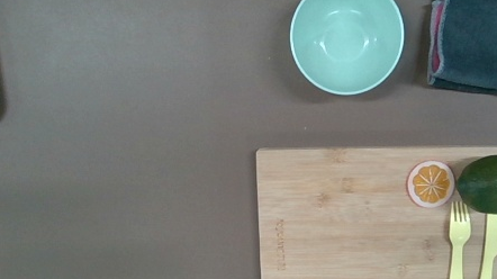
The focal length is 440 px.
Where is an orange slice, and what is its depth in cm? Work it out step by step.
Position in the image: (431, 181)
Opposite edges: (431, 161), (431, 207)
Size in pixels = 207 − 161 = 46 px
Actual size ≈ 5.7 cm
Distance = focal length × actual size / size in pixels = 440 × 5.7 / 46 = 54.5 cm
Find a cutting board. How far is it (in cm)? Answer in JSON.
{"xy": [355, 258], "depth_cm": 55.1}
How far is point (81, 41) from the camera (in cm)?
51.5
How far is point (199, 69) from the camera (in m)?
0.519
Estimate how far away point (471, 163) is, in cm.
50.4
